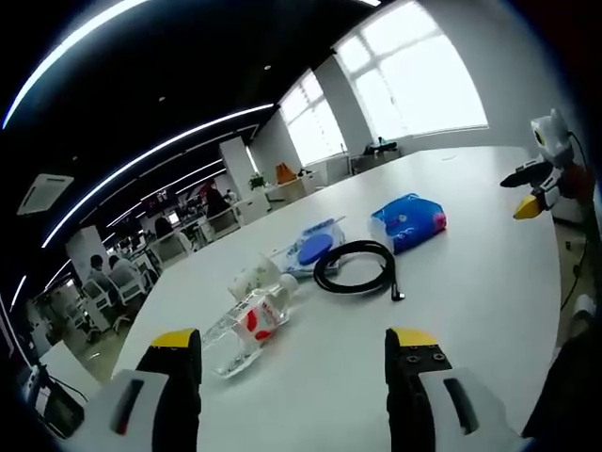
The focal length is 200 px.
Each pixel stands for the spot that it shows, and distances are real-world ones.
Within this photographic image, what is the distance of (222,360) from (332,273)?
225 mm

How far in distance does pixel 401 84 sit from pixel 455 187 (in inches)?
95.33

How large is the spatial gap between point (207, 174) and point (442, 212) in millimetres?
5891

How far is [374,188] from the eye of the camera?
776 mm

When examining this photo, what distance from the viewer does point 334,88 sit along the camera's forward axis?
2.721 meters

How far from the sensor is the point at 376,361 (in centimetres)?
16.4

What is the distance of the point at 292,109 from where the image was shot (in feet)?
13.354

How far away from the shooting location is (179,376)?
58 millimetres

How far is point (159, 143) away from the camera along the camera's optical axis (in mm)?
3402

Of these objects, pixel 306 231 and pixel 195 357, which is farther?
pixel 306 231

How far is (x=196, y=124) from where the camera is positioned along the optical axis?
368.4 centimetres

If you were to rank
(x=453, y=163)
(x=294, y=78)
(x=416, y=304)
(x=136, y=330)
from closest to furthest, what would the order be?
1. (x=416, y=304)
2. (x=136, y=330)
3. (x=453, y=163)
4. (x=294, y=78)

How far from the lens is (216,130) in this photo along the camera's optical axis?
4501 millimetres

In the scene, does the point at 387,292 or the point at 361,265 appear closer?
the point at 387,292

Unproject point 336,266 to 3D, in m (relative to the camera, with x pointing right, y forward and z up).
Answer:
(0.067, 0.338, -0.048)

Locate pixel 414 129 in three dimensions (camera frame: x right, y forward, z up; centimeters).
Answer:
(154.6, 201.6, 144.3)

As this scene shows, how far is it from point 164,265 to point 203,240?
0.865 m
